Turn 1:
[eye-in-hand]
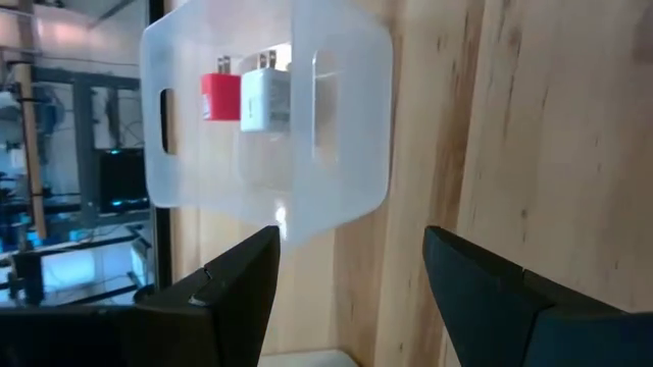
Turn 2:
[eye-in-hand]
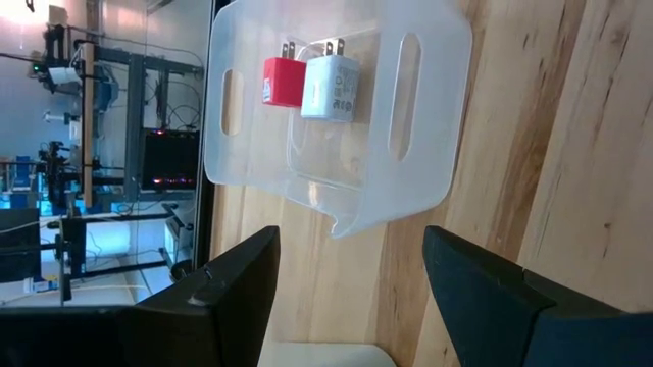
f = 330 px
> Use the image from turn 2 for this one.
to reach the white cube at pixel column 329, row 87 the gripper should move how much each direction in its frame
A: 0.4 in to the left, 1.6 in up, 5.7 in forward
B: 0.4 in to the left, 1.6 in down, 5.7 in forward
A
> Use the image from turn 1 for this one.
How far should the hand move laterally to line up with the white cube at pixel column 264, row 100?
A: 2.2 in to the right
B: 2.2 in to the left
B
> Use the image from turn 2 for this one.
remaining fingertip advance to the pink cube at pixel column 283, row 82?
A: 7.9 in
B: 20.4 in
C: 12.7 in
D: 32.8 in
A
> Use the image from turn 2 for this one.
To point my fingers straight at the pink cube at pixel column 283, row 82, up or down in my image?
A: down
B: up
B
